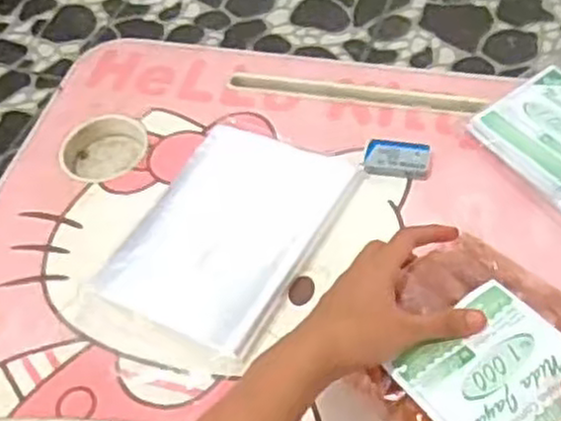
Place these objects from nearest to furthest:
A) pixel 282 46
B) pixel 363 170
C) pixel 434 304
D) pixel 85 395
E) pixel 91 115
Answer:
1. pixel 434 304
2. pixel 85 395
3. pixel 363 170
4. pixel 91 115
5. pixel 282 46

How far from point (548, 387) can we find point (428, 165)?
0.222 metres

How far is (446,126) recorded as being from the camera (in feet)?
1.946

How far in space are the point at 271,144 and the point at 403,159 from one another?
0.110m

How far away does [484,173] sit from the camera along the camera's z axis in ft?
1.846

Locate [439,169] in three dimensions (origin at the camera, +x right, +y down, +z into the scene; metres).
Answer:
(0.124, -0.032, 0.576)

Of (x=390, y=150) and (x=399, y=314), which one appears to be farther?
(x=390, y=150)

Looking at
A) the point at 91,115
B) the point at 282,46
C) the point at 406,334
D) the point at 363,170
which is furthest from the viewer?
the point at 282,46

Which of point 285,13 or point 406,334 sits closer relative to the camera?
point 406,334

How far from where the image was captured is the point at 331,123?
0.619 metres

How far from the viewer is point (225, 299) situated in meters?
0.530

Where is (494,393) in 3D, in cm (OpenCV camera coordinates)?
(12.0, 10.3, 40.9)

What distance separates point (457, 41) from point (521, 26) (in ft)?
0.298

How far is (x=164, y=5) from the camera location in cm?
110.4

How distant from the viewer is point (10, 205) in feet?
1.987

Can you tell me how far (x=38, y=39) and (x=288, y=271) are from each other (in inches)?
28.34

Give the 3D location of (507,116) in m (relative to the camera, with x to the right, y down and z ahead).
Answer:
(0.180, -0.075, 0.579)

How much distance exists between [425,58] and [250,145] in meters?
0.467

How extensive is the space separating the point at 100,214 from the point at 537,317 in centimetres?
34.5

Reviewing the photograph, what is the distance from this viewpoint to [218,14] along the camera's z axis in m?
1.086

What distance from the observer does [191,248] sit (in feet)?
1.836

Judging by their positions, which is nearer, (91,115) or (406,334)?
(406,334)

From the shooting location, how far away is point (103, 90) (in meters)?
0.669
